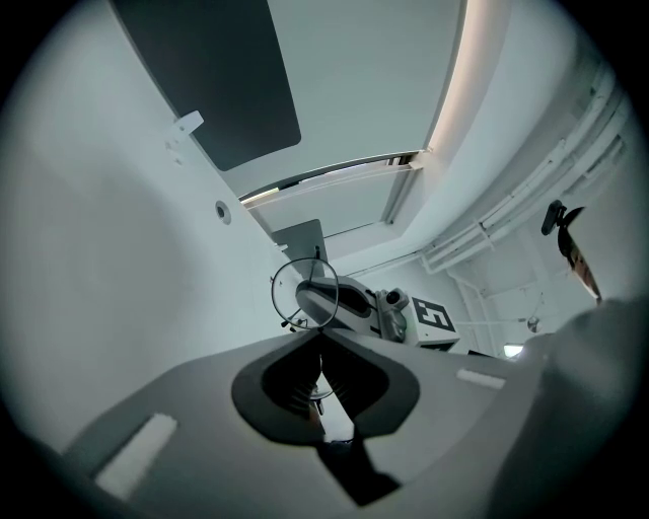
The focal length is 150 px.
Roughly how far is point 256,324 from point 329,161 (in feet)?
2.209

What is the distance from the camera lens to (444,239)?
1.595 m

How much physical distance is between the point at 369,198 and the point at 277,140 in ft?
2.602

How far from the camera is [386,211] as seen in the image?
3.861 ft

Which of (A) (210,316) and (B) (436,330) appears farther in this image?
(A) (210,316)

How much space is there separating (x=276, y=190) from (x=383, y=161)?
0.652m

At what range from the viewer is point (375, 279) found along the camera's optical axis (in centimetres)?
196.4

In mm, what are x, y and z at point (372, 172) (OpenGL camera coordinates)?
(270, 486, -786)

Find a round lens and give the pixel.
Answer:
(303,290)

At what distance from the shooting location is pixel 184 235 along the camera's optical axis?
0.656 feet

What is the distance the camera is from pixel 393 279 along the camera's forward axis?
6.385 ft

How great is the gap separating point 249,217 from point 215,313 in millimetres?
389

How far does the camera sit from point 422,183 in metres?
0.830

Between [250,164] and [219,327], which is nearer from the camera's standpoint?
[219,327]

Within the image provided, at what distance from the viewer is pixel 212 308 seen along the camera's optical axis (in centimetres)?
22.7

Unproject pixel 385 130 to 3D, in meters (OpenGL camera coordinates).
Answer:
(0.251, 0.529, -0.500)

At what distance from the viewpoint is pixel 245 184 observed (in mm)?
583

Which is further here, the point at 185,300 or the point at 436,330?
the point at 185,300
